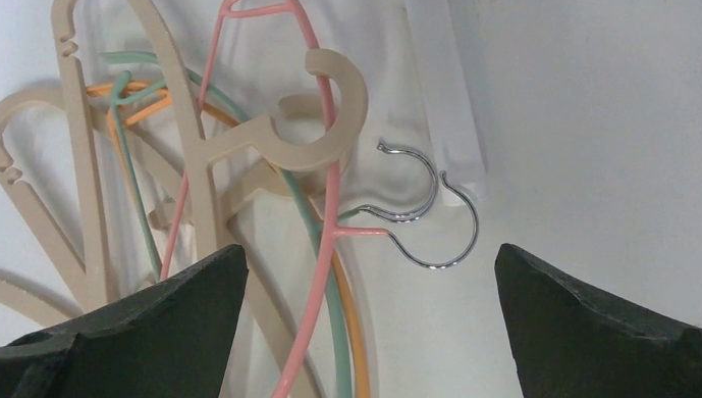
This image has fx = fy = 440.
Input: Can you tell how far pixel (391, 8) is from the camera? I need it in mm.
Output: ~331 mm
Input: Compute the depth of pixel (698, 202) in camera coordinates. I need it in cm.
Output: ~24.9 cm
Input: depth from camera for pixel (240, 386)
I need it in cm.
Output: ~28.7 cm
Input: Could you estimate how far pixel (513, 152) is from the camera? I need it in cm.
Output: ~28.3 cm
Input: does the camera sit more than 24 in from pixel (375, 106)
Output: no
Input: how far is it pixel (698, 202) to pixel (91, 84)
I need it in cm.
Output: ~45.7 cm
